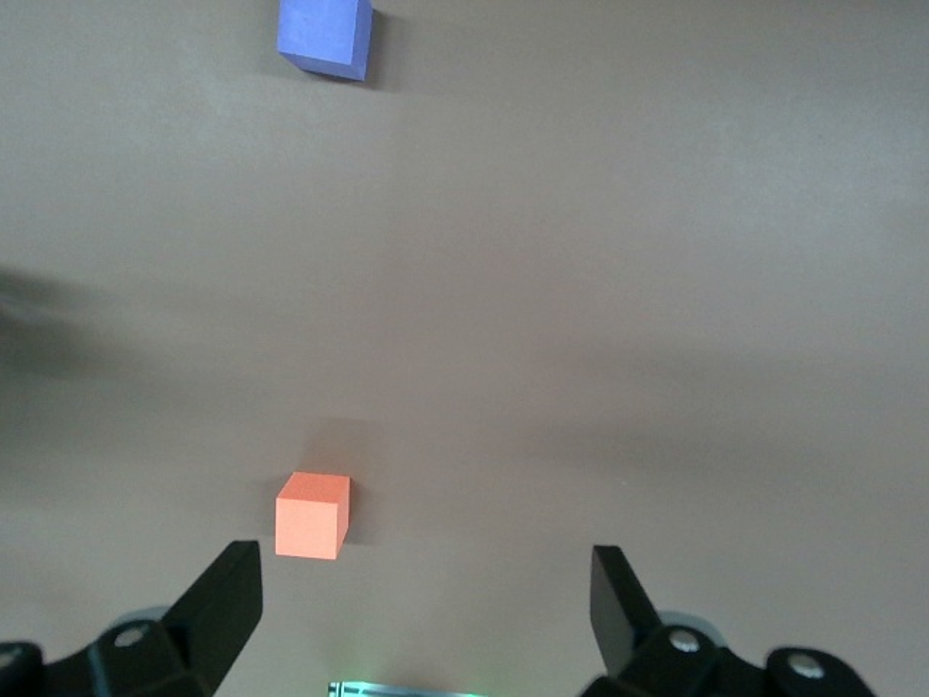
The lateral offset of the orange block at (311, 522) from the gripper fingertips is 13.8 cm left.
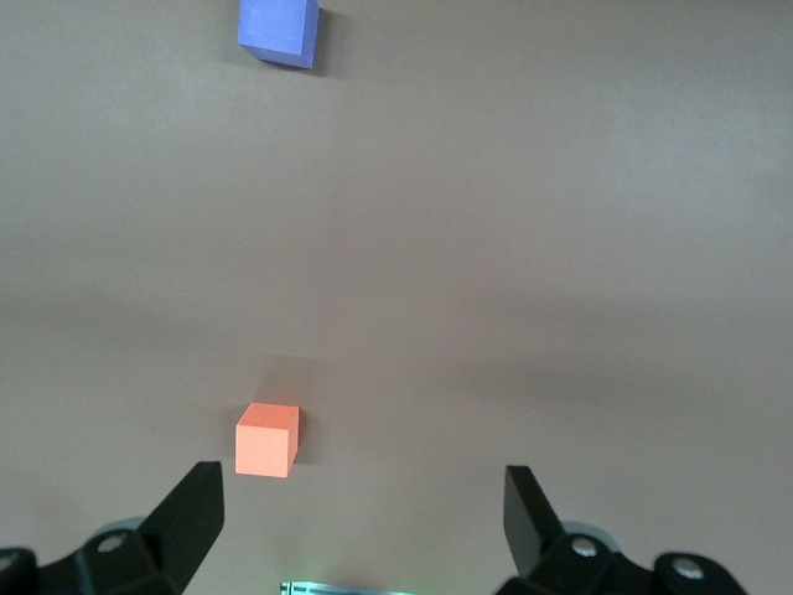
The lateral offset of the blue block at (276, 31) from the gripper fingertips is 9.9 cm left.
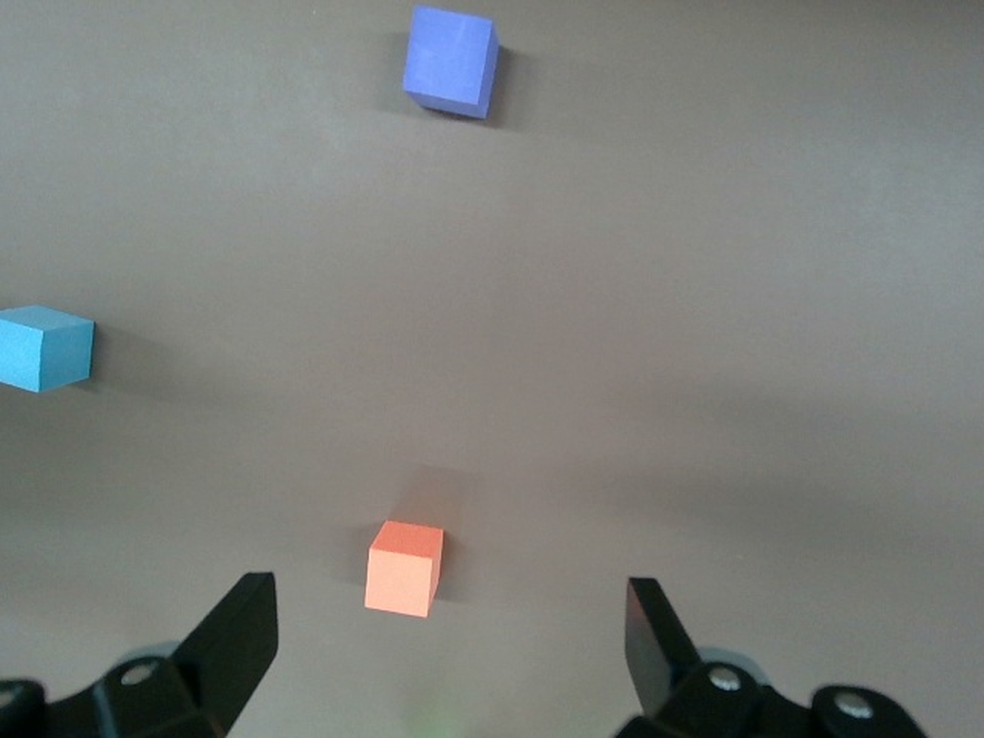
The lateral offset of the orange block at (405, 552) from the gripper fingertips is 7.0 cm left.
